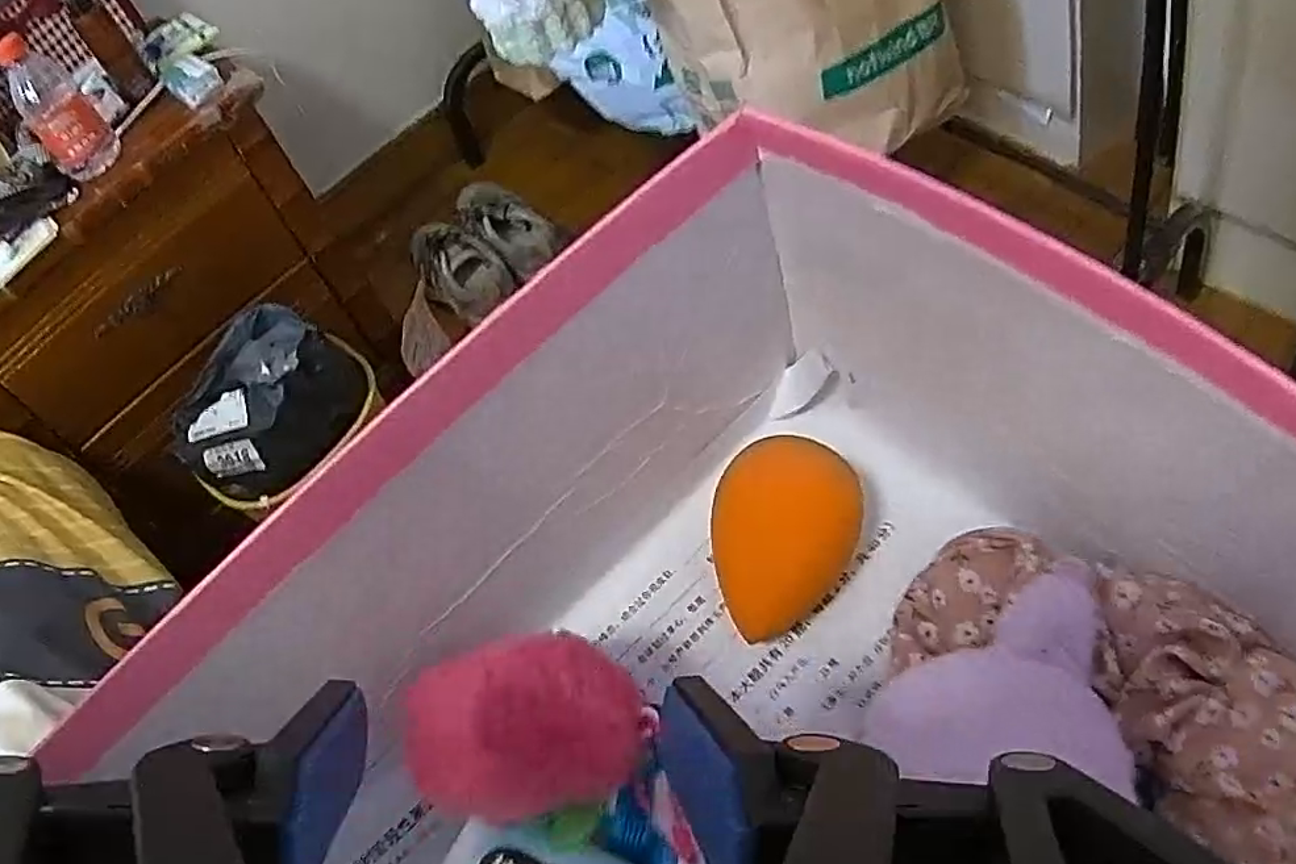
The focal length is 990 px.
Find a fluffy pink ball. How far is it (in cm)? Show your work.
Location: (526, 725)
Edge pixels: (499, 642), (548, 811)
Size in the image = √((548 − 499)² + (811 − 642)²) = 176 px
Physical size ≈ 3.9 cm
Depth = focal length × physical size / size in the image = 990 × 3.9 / 176 = 21.9 cm
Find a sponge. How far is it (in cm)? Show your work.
Location: (790, 505)
Edge pixels: (773, 436), (803, 619)
Size in the image = √((803 − 773)² + (619 − 436)²) = 185 px
Physical size ≈ 4.8 cm
Depth = focal length × physical size / size in the image = 990 × 4.8 / 185 = 25.7 cm
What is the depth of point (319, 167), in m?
1.405
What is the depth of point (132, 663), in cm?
18.8
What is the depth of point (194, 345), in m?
1.024
